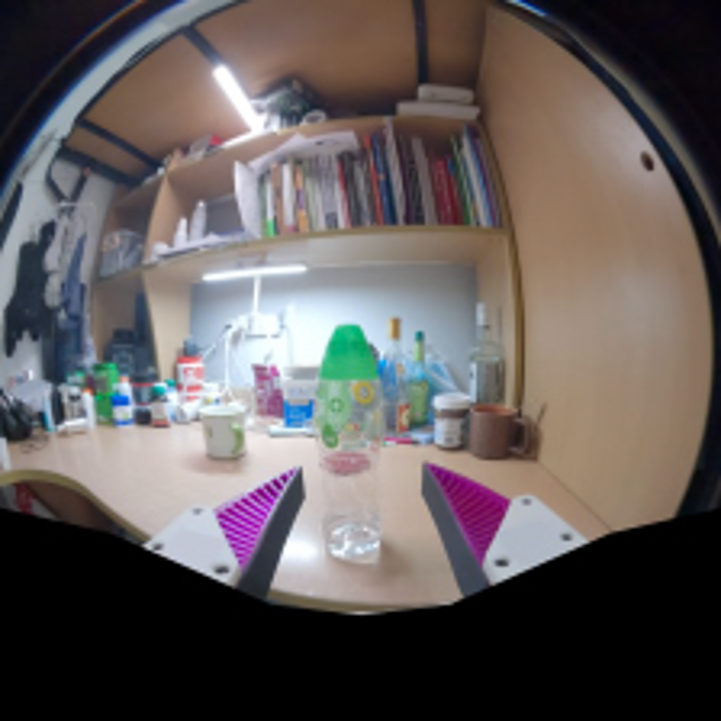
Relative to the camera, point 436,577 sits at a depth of 19 cm.
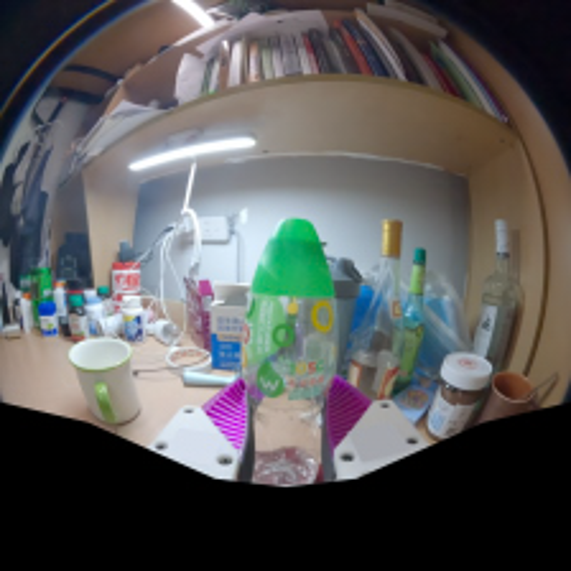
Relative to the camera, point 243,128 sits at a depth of 32 cm.
